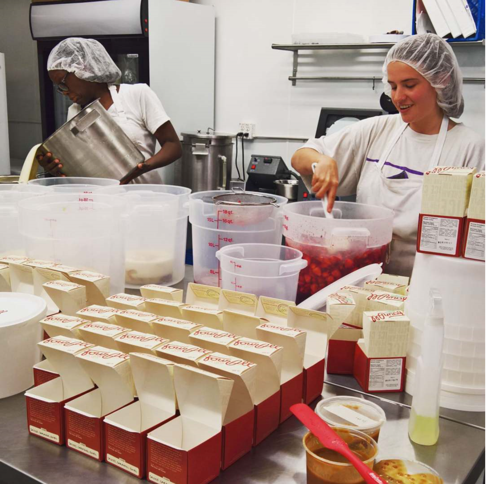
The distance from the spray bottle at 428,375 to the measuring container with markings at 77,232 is 0.9 m.
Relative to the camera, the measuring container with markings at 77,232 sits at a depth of 1.8 m.
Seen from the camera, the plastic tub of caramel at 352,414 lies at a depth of 1.3 m.
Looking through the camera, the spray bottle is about 1.3 m away.
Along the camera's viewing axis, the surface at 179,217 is 2.0 m out.
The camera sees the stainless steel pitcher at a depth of 2.7 m.
